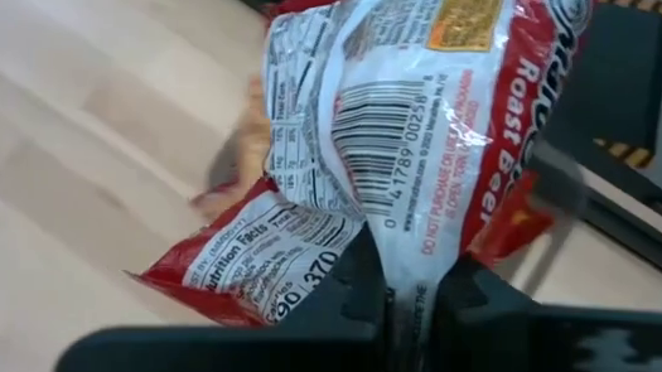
Operator: Estimate the camera's range to the spot at (521, 120).
Robot: 7.9 cm
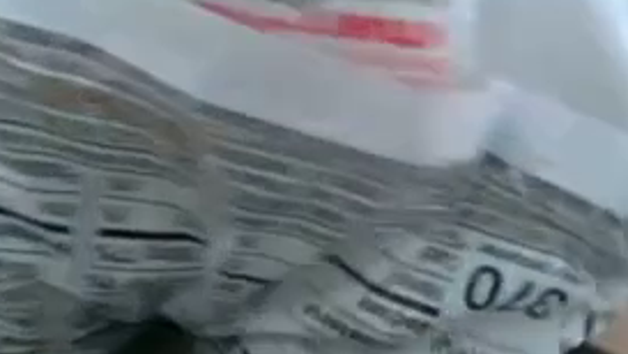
Operator: Estimate the camera's range to the spot at (371, 187).
Robot: 7.9 cm
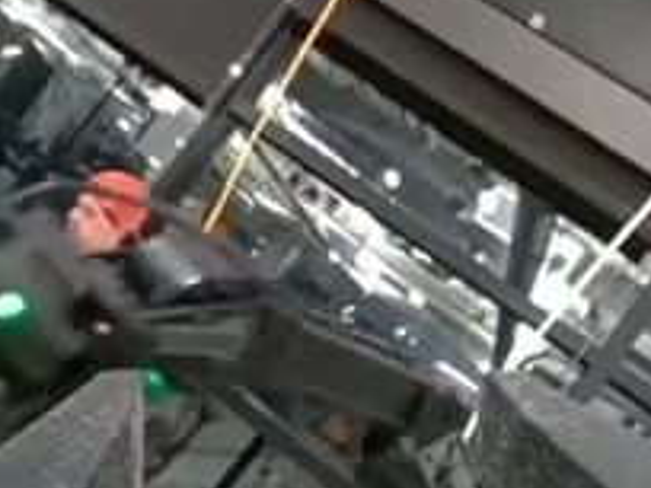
Operator: Estimate the camera's range to the spot at (301, 157).
Robot: 347.2 cm
